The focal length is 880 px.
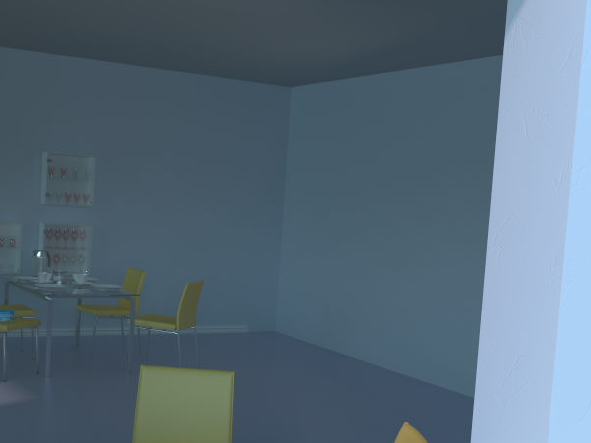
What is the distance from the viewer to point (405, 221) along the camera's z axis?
23.9 feet

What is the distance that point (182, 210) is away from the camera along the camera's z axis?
8374mm

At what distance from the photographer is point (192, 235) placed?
8.45 meters

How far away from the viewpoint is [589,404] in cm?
182

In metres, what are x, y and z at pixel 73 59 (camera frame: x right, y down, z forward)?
(-1.97, -1.44, 7.70)

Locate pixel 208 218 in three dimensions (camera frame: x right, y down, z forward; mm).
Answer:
(-856, -34, 8535)

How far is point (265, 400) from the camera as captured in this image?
5.82 metres

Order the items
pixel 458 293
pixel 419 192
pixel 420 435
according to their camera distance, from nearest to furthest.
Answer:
1. pixel 420 435
2. pixel 458 293
3. pixel 419 192

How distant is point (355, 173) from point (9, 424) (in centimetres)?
416

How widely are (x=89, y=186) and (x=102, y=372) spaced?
6.60ft

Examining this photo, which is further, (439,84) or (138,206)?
(138,206)

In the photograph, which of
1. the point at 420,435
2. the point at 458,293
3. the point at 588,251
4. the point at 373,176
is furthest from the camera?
the point at 373,176

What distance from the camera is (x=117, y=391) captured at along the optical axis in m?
5.75

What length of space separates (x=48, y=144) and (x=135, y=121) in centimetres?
87

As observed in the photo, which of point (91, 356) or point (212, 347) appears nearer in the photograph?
point (91, 356)

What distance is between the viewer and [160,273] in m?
8.28

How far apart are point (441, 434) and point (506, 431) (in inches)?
141

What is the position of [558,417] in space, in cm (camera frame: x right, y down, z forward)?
(52, 39, 178)

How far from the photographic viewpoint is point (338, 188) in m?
8.15

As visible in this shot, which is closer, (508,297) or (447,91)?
(508,297)

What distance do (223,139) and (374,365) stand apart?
2.67 m

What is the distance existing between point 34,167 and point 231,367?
251 centimetres

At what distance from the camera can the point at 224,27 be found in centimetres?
606
